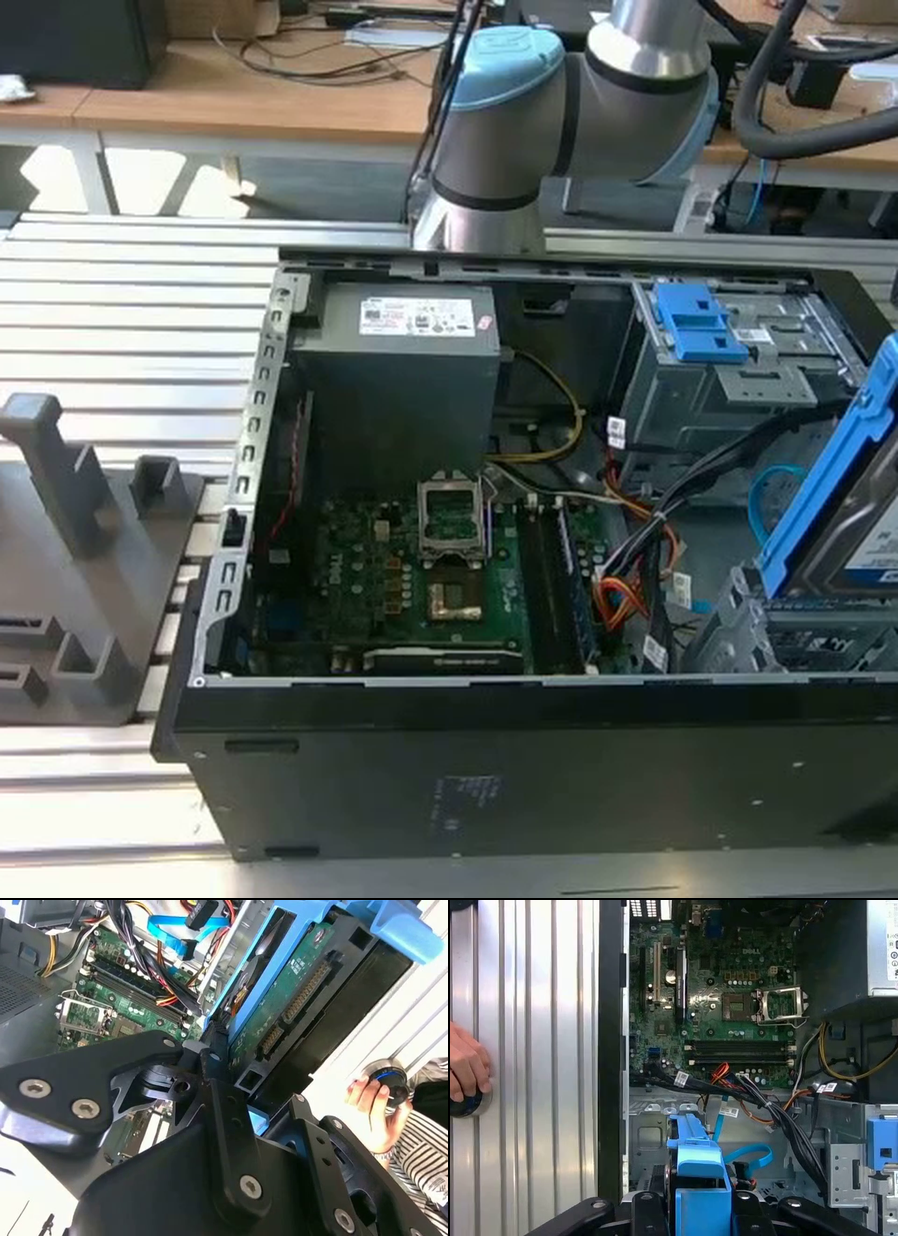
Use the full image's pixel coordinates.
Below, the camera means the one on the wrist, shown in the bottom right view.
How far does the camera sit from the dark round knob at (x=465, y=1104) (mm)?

382

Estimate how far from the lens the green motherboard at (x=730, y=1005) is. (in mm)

408

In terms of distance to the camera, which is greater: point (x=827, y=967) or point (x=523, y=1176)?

point (x=523, y=1176)

